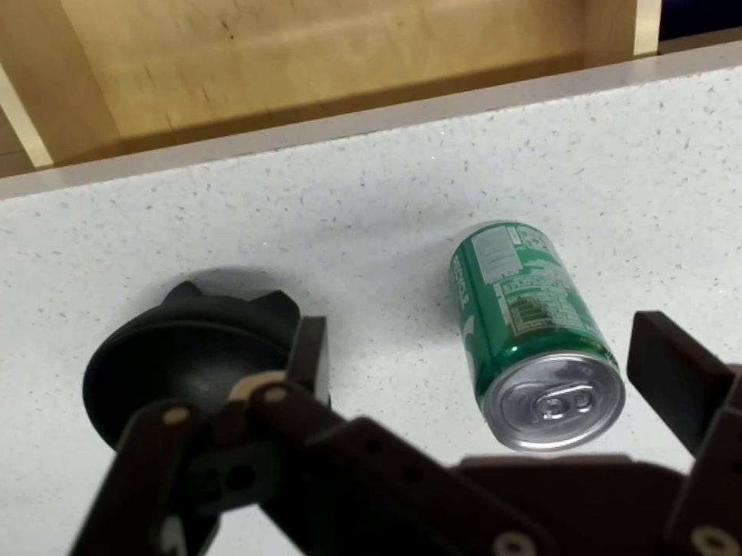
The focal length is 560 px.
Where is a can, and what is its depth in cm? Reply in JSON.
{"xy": [542, 361], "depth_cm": 20.5}
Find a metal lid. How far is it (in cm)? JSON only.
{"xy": [556, 396], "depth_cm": 21.3}
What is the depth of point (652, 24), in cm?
29.6
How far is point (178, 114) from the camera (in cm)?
41.6
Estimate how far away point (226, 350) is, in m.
0.33
